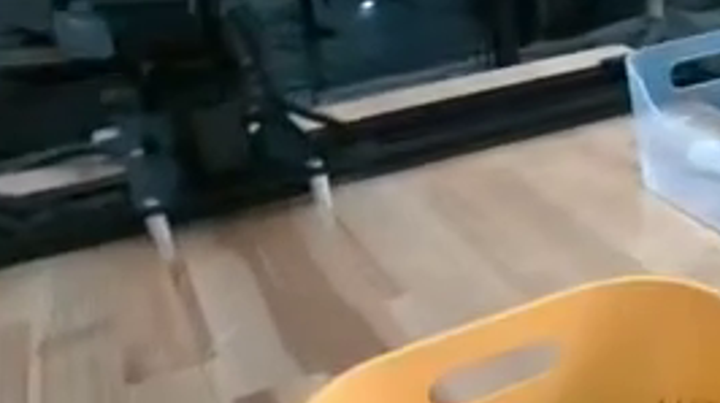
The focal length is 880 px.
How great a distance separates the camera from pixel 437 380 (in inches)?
11.27

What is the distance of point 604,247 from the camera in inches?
19.14

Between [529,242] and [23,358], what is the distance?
27.8 centimetres

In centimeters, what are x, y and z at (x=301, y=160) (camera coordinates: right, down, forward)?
(-3.7, -2.6, 62.2)

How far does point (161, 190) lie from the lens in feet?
1.981

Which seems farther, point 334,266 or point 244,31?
point 244,31

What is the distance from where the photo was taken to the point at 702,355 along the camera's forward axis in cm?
27.9

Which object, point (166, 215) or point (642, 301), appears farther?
point (166, 215)

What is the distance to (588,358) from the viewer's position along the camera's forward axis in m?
0.293

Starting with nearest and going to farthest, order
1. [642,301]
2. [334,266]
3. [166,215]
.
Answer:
[642,301], [334,266], [166,215]

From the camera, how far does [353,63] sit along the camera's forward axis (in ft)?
13.056

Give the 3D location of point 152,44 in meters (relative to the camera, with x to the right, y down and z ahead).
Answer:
(-0.121, -0.092, 0.570)

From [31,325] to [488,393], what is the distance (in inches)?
12.22

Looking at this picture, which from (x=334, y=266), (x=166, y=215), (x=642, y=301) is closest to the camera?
(x=642, y=301)

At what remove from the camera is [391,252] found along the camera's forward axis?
0.523 m

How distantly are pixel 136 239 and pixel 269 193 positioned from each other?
0.090 m

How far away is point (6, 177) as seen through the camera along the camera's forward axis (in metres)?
0.732

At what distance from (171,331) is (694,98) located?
14.05 inches

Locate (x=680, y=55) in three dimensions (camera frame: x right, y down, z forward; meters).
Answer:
(0.207, -0.095, 0.555)

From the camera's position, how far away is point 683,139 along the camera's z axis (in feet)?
1.603

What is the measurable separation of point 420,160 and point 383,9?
4325 mm

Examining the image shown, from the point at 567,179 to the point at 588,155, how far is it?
0.152 ft
